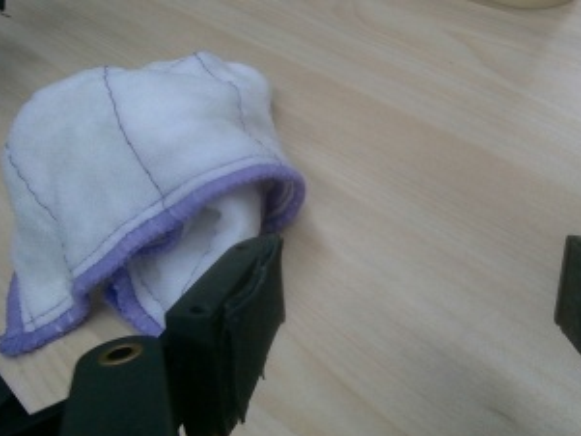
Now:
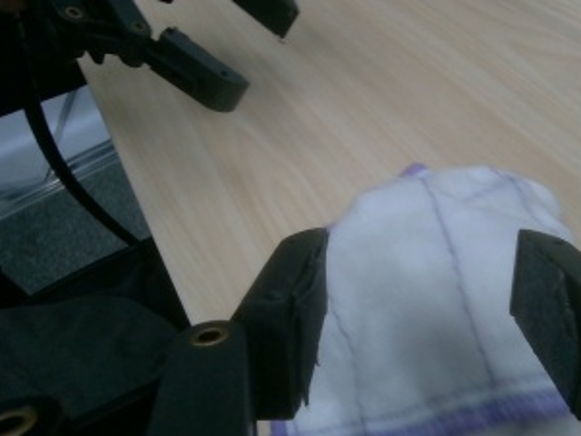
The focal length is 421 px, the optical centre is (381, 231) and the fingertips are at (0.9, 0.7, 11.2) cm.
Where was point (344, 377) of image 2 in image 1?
[57, 247]
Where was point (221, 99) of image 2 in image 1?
out of view
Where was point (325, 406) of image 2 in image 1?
[54, 285]
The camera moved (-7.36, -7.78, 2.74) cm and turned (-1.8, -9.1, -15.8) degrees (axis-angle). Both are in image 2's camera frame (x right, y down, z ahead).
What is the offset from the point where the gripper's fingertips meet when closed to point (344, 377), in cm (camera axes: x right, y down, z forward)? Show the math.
Same point in image 1: (57, 247)
Lens distortion: small
With the camera's turn undone = (57, 247) rotated by (1.8, 9.1, 15.8) degrees = (160, 161)
Shift in y = 161 − 377 = -216 px
Pixels from centre = 161 − 231 = -70 px
Depth = (focal length × move down − pixels from centre × move ahead) / shift = (421 × (-7.78) − (-70) × 2.74) / (-216) = (-3275.38 − (-191.8)) / (-216) = -3083.58 / (-216) = 14.3 cm
Right of the camera = (x − centre x) × depth / focal length = (344 − 381) × 14.3 / 421 = -1.3 cm
Down from the camera = (y − centre y) × depth / focal length = (377 − 231) × 14.3 / 421 = 5.0 cm
Offset = (right, down, depth) − fingertips = (-1.3, 5.0, 14.3) − (0.9, 0.7, 11.2) = (-2.2, 4.3, 3.1) cm
Would closing now pinch that exact spot? no
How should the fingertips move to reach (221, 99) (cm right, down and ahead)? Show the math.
Same point in image 1: out of view, so can't triangulate
Depth ≈ 18.2 cm
Right of the camera = (x − centre x) × depth / focal length = (221 − 381) × 18.2 / 421 = -6.9 cm
Down from the camera = (y − centre y) × depth / focal length = (99 − 231) × 18.2 / 421 = -5.7 cm
Offset = (right, down, depth) − fingertips = (-6.9, -5.7, 18.2) − (0.9, 0.7, 11.2) = (-7.8, -6.4, 7.0) cm
Would closing now pinch that exact spot? no
